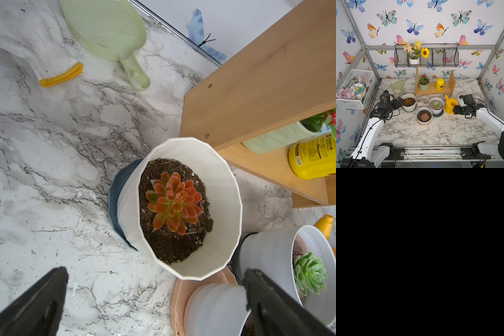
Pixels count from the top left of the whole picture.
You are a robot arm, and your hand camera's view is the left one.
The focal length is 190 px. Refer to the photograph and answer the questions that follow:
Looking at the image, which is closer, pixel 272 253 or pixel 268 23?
pixel 272 253

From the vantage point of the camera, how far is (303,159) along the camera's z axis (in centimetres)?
38.6

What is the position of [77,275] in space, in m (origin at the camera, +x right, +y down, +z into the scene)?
(-0.118, 0.130, 0.234)

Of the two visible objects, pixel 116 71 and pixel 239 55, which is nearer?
pixel 239 55

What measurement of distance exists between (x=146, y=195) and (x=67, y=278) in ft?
0.409

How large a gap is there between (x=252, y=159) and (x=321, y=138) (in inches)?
5.35

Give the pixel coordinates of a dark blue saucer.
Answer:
(115, 198)

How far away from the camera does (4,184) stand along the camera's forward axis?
0.706 feet

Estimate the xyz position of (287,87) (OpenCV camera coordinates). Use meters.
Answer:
(0.136, -0.086, 0.229)

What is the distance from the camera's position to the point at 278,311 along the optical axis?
0.068 m

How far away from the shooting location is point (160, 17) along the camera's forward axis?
457 mm

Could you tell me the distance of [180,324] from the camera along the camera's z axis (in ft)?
0.933

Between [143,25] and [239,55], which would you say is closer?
[239,55]

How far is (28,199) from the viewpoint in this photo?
225mm

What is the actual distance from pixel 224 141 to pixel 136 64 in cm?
19.0

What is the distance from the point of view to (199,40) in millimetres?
498

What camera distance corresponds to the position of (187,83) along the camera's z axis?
427 mm
